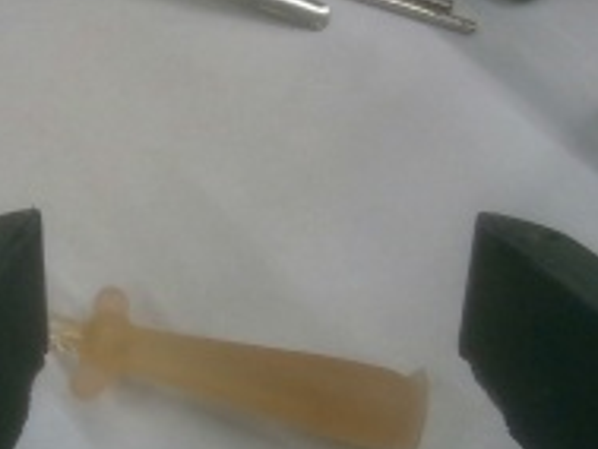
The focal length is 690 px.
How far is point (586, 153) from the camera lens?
20.7 cm

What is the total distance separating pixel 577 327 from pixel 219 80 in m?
0.145

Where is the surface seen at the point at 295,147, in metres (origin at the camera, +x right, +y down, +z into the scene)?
(-0.002, -0.022, 0.199)

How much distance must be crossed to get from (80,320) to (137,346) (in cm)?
2.4

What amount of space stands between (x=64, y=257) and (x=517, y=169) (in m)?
0.127

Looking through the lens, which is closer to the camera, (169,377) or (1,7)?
(169,377)

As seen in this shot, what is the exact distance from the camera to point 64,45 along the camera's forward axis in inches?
8.09

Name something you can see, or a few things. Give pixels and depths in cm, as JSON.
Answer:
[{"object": "orange plastic handle", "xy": [251, 377], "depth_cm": 15.8}]

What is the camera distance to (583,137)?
0.209 m

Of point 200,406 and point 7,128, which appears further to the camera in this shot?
point 7,128

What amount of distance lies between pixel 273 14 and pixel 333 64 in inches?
1.04

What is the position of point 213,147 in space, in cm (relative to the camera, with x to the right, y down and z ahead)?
(-2.5, -2.2, 19.6)

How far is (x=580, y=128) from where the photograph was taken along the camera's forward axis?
0.210 meters

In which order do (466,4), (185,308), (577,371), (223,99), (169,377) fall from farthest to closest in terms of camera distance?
(466,4)
(223,99)
(185,308)
(169,377)
(577,371)

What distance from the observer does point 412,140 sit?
0.203m

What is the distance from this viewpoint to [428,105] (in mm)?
209

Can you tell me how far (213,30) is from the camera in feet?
0.700

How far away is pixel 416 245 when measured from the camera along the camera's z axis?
7.48 inches
